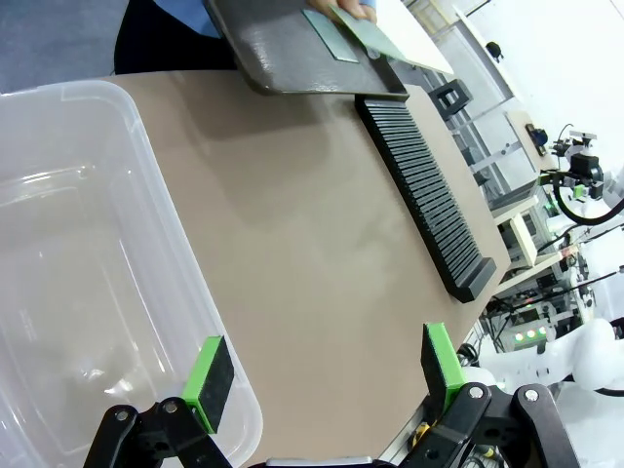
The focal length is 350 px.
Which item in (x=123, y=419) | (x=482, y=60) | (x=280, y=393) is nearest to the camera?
(x=123, y=419)

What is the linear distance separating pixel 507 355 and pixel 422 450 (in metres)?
0.94

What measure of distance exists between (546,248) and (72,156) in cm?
248.7

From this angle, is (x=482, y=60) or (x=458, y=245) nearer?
(x=458, y=245)

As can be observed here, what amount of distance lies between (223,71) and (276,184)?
202 mm

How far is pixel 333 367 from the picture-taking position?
42.6 cm

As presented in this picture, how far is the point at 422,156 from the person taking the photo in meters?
0.74

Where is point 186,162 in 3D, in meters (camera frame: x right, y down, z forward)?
(-0.149, -0.091, 0.396)

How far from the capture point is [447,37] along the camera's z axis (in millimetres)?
3003

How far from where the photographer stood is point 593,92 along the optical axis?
7.713 ft

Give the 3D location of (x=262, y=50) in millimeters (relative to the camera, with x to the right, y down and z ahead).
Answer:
(-67, -258, 433)

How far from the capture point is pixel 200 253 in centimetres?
36.8

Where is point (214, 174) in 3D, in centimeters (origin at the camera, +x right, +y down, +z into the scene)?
(-11.8, -8.0, 41.7)

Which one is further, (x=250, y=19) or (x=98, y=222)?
(x=250, y=19)

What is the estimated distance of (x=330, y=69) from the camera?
53.1 cm

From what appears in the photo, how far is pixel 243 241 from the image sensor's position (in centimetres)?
40.9

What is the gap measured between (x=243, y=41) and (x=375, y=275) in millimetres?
389

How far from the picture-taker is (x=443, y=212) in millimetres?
707

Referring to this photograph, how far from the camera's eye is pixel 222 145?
439mm

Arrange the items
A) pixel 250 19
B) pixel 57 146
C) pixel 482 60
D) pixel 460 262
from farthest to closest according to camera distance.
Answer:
pixel 482 60, pixel 460 262, pixel 250 19, pixel 57 146

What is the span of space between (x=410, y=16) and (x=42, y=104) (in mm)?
1563

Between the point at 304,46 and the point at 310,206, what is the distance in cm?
26.0

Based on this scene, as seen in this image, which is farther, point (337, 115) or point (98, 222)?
point (337, 115)
